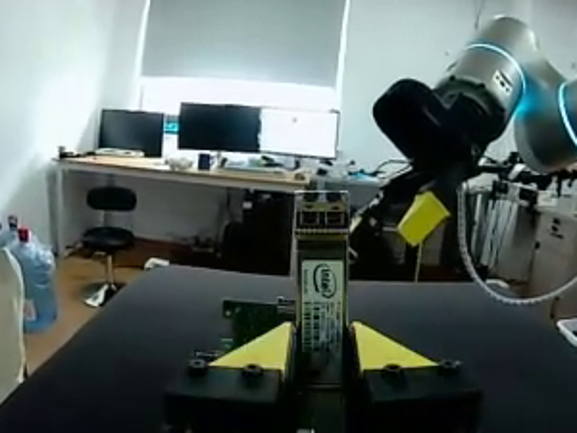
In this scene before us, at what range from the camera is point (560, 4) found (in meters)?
2.455

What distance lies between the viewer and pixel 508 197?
7.284 feet

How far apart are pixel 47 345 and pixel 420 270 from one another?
2.504 meters

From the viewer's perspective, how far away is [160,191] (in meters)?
3.079

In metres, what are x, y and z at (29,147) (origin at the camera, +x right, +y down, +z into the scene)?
(-1.705, -0.402, 2.235)

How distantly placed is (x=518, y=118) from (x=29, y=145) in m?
2.698

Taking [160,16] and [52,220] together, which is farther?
[160,16]

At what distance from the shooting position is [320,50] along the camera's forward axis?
2886 millimetres

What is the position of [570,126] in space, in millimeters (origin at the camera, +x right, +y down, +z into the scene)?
(319, -96, 370)

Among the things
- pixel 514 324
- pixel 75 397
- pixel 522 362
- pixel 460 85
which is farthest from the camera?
pixel 514 324

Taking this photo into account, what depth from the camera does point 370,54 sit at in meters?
2.866

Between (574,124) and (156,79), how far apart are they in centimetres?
317.9

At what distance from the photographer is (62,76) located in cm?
244.5

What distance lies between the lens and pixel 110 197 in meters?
2.200

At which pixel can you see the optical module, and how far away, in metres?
[320, 262], 0.118 metres

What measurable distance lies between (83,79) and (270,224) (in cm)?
184.3

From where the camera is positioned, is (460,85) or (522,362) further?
(522,362)

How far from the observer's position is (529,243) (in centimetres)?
207.4
